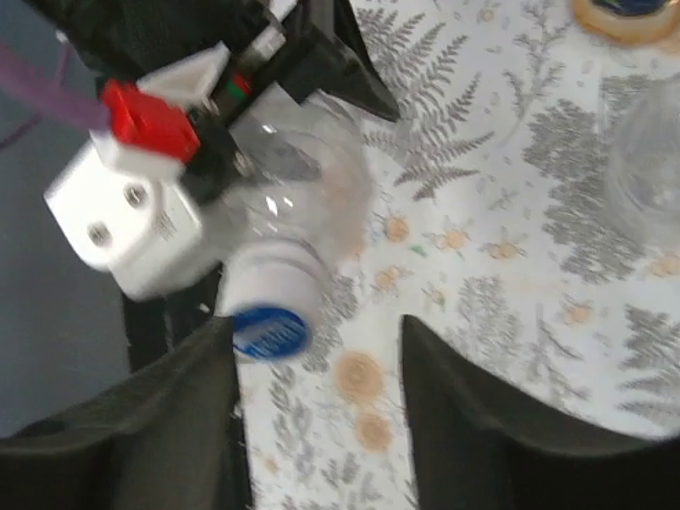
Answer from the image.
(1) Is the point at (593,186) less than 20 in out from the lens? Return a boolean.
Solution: true
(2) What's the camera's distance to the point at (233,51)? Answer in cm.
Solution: ~18.5 cm
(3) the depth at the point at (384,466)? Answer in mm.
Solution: ~404 mm
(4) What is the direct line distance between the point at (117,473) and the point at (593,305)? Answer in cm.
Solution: ~34.1 cm
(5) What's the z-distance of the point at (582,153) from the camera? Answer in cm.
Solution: ~35.2 cm
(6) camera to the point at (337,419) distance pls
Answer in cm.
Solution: ~42.0 cm
